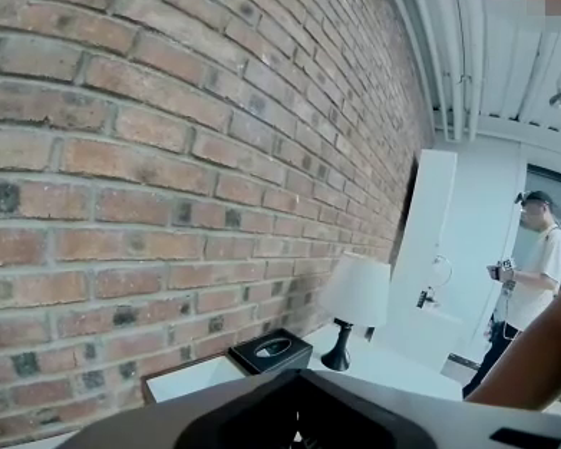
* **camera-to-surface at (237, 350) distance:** 47.0 centimetres
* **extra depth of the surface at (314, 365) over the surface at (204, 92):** 24.6 centimetres
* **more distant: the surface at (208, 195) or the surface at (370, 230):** The surface at (370, 230)
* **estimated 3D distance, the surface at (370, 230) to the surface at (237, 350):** 91.1 centimetres
